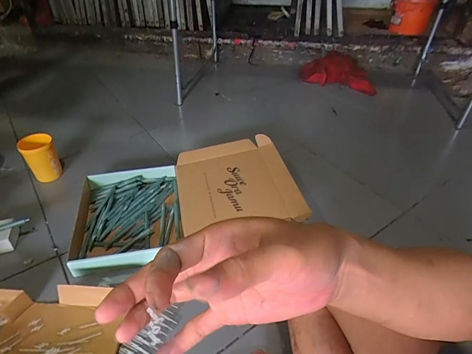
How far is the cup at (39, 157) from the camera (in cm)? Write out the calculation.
Edge pixels: (32, 134), (48, 182)
True span ~ 15.2 cm
Span in pixels = sqrt((48 - 32)**2 + (182 - 134)**2) = 51 px
Focal length ~ 320 px
Depth = focal length * true span / span in pixels = 320 * 15.2 / 51 = 95.4 cm
